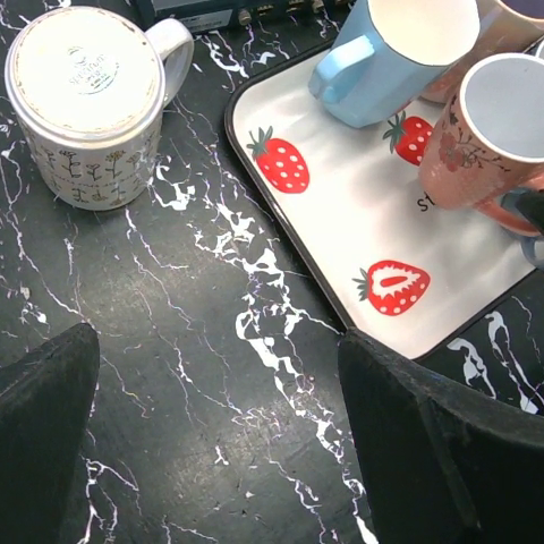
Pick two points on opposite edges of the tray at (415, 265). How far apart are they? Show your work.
True size ≈ 26.6 cm
Edges: (294, 59), (461, 329)
Size in pixels = √((461 - 294)² + (329 - 59)²) = 317 px
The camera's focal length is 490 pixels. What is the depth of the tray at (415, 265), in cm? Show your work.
Distance from the camera = focal length × true size / size in pixels = 490 × 26.6 / 317 = 41.1 cm
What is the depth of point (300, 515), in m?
0.36
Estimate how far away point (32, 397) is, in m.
0.10
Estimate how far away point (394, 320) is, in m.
0.40
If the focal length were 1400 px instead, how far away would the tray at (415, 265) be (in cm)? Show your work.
Distance from the camera = focal length × true size / size in pixels = 1400 × 26.6 / 317 = 117.5 cm
